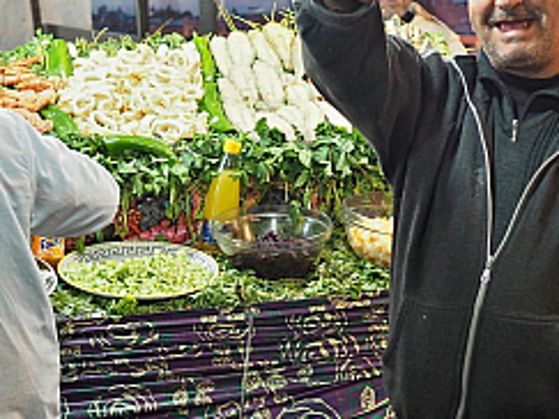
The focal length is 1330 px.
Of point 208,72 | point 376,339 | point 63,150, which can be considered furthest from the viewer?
point 208,72

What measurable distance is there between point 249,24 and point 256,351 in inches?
99.2

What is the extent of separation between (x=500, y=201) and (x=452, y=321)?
0.83ft

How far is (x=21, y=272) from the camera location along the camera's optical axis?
2770 mm

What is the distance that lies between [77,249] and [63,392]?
740 mm

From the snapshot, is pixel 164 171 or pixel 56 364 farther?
pixel 164 171

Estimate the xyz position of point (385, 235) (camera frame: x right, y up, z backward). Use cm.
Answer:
(36, -9, -460)

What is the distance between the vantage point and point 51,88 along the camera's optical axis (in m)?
5.20

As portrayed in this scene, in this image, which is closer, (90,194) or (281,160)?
(90,194)

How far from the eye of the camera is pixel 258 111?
5249mm

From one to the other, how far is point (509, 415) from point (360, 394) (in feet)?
5.96

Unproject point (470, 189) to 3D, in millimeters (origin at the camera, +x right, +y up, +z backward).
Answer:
(375, 38, -2631)

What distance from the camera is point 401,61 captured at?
2686 mm

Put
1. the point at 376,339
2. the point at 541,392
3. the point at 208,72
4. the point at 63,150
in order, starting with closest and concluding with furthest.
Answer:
the point at 541,392, the point at 63,150, the point at 376,339, the point at 208,72

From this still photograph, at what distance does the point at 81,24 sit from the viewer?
6954 mm

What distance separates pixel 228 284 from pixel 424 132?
1748mm

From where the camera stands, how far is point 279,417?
425 centimetres

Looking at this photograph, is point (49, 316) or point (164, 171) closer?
point (49, 316)

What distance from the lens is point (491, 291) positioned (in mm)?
2551

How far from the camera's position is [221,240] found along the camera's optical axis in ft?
14.7

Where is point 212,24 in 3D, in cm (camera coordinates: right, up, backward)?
(-32, 88, -641)

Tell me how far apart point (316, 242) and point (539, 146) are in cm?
186

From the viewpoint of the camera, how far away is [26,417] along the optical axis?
2768mm
